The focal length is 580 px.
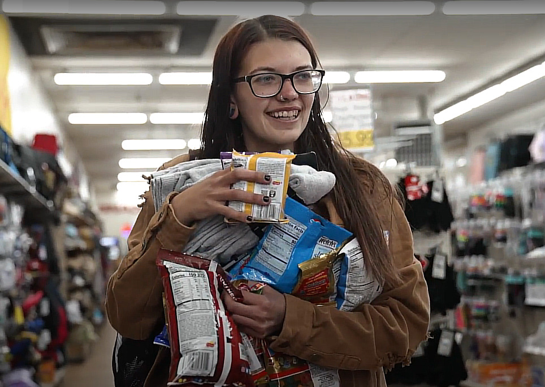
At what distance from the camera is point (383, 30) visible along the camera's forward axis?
617cm

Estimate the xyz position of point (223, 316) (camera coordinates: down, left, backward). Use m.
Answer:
(0.21, 0.08, -0.98)

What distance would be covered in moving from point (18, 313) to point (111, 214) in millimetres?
15864

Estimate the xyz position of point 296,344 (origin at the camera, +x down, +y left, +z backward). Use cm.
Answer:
(27, -4, -103)

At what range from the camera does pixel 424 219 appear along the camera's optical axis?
4258 mm

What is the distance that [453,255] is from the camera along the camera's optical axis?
6586 millimetres

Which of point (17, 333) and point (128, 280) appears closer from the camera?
point (128, 280)

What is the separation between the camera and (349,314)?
1.07 metres

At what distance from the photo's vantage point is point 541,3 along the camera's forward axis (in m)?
5.38

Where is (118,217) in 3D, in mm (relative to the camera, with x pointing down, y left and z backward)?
(824, 5220, -19609)

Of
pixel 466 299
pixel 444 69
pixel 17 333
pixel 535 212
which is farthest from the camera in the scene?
pixel 444 69

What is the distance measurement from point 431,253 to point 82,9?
11.9ft

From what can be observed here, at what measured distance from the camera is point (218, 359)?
37.1 inches

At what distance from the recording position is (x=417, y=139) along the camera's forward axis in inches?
196

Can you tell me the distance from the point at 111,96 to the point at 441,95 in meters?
4.95

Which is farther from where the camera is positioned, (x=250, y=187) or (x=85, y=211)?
(x=85, y=211)

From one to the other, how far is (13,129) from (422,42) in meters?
4.43

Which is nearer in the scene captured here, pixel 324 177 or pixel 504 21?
pixel 324 177

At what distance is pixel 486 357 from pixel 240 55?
5.61m

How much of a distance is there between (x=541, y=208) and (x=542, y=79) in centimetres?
318

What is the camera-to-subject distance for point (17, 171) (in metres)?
3.87

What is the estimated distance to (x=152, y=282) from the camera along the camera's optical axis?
1074mm

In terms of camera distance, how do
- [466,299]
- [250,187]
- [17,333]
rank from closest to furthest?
[250,187] < [17,333] < [466,299]
